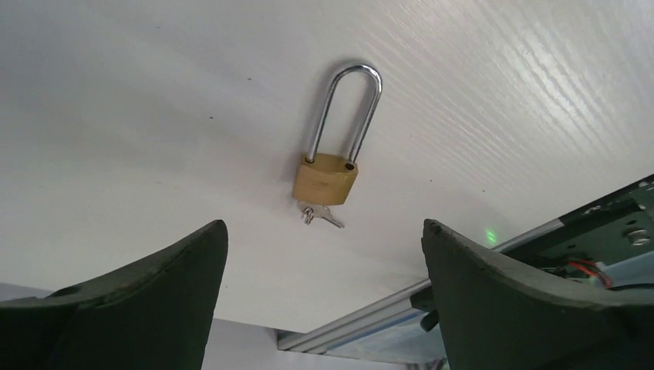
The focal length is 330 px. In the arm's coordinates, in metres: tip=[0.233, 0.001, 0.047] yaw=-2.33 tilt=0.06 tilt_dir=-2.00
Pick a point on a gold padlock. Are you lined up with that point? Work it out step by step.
Gold padlock: at (328, 173)
Where the gripper would land: (321, 177)
Gap right in the image ≈ 0.003 m
Gap up in the image ≈ 0.003 m
Image right, in the arm's axes = (cos(yaw), sin(yaw)) = (cos(-2.33), sin(-2.33)) = (-0.688, -0.725)
Image up, in the arm's axes = (-sin(yaw), cos(yaw)) = (0.725, -0.688)
Move = gap right · image right + gap up · image up = 0.003 · (-0.688, -0.725) + 0.003 · (0.725, -0.688) = (0.000, -0.004) m
New position = tip + move = (0.233, 0.001) + (0.000, -0.004) = (0.233, -0.003) m
Length of the move = √(0.000² + (-0.004)²) = 0.004 m
Lined up (within 0.02 m)? 0.004 < 0.02, so yes
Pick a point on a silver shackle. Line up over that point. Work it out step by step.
Silver shackle: at (364, 68)
Where the gripper would land: (321, 177)
Gap right in the image ≈ 0.018 m
Gap up in the image ≈ 0.053 m
Image right, in the arm's axes = (cos(yaw), sin(yaw)) = (cos(-2.33), sin(-2.33)) = (-0.688, -0.725)
Image up, in the arm's axes = (-sin(yaw), cos(yaw)) = (0.725, -0.688)
Move = gap right · image right + gap up · image up = 0.018 · (-0.688, -0.725) + 0.053 · (0.725, -0.688) = (0.026, -0.050) m
New position = tip + move = (0.233, 0.001) + (0.026, -0.050) = (0.259, -0.049) m
Length of the move = √(0.026² + (-0.050)²) = 0.056 m
Already lined up (within 0.02 m)? 0.056 ≥ 0.02, so no
